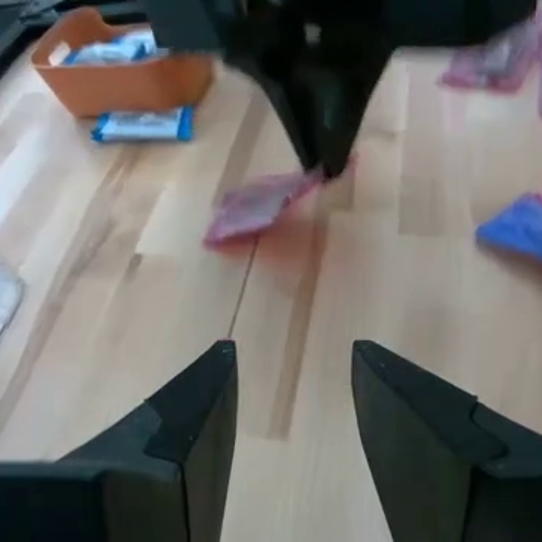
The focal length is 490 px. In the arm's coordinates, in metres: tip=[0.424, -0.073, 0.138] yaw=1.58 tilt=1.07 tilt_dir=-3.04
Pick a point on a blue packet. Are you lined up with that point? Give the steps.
Blue packet: at (536, 231)
Going straight down, the gripper lands at: (328, 523)
Gap right in the image ≈ 0.129 m
Gap up in the image ≈ 0.138 m
Image right, in the arm's axes = (cos(yaw), sin(yaw)) = (cos(1.58), sin(1.58)) = (-0.009, 1.000)
Image up, in the arm's axes = (-sin(yaw), cos(yaw)) = (-1.000, -0.009)
Move = gap right · image right + gap up · image up = 0.129 · (-0.009, 1.000) + 0.138 · (-1.000, -0.009) = (-0.139, 0.128) m
Target = tip + move = (0.424, -0.073) + (-0.139, 0.128) = (0.285, 0.055) m
Length of the move = √((-0.139)² + 0.128²) = 0.189 m
Lined up (within 0.02 m)? 0.189 ≥ 0.02, so no
